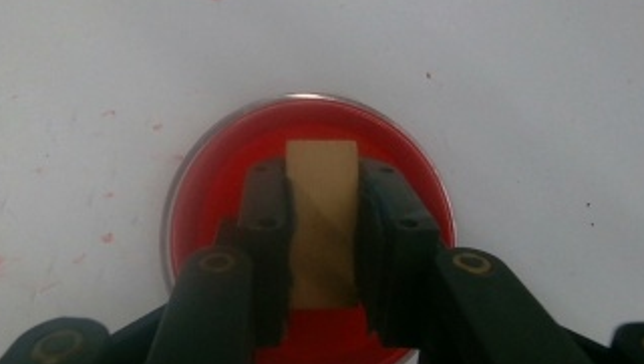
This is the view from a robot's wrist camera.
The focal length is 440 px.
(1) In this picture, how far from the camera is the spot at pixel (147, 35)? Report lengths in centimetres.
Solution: 13.1 centimetres
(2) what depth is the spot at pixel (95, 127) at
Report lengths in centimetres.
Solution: 12.3 centimetres
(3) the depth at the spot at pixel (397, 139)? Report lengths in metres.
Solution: 0.127 metres
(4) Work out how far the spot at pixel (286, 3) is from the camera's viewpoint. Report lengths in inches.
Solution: 5.6 inches
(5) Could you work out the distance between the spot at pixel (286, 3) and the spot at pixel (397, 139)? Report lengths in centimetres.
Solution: 5.9 centimetres
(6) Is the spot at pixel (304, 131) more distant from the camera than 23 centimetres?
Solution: no
